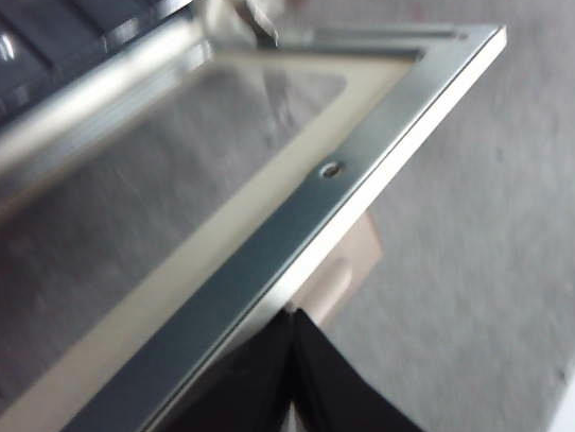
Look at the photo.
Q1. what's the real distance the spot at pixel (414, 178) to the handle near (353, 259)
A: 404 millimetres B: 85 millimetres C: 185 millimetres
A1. C

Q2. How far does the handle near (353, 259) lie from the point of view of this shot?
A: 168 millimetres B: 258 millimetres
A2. A

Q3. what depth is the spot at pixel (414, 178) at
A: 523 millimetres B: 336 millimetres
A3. B

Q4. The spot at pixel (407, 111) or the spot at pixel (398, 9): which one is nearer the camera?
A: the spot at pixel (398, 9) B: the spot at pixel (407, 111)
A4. B

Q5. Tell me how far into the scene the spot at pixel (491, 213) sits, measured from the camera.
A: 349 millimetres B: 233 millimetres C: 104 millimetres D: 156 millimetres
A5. A

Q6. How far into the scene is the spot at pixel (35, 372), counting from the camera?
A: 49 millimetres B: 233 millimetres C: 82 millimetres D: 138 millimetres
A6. B

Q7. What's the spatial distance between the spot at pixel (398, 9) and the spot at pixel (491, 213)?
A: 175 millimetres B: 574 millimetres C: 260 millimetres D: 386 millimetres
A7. A

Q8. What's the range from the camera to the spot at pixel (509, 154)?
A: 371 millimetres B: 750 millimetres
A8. A

